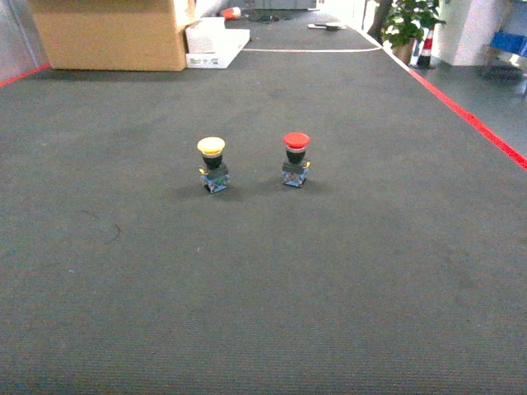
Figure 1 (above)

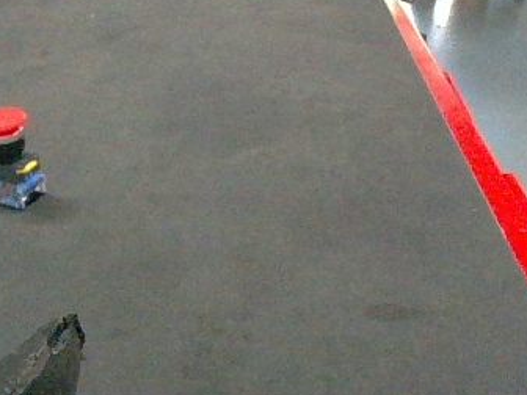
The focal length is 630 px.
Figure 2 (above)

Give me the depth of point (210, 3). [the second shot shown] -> Approx. 109.6 cm
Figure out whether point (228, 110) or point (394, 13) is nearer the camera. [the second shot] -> Point (228, 110)
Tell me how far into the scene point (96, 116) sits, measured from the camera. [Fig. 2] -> Approx. 70.1 cm
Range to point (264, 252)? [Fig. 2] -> Approx. 48.1 cm
